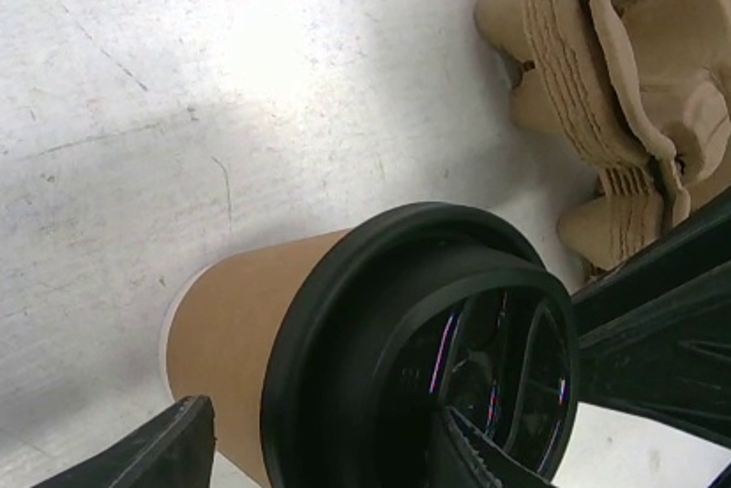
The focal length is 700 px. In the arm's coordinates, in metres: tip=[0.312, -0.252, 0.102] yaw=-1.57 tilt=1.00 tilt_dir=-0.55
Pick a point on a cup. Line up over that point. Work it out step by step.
Cup: at (225, 340)
Spot straight below the gripper: (317, 418)
Error right in the image ≈ -0.004 m
Error up in the image ≈ 0.015 m
Image right, in the arm's axes = (cos(yaw), sin(yaw)) = (cos(-1.57), sin(-1.57)) = (0.001, -1.000)
Image up, in the arm's axes = (-sin(yaw), cos(yaw)) = (1.000, 0.001)
Move = error right × image right + error up × image up = -0.004 × (0.001, -1.000) + 0.015 × (1.000, 0.001) = (0.015, 0.004) m
New position = tip + move = (0.312, -0.252) + (0.015, 0.004) = (0.327, -0.248) m
Distance to move = √(0.015² + 0.004²) = 0.016 m
Lined up already (within 0.02 m)? 0.016 < 0.02, so yes
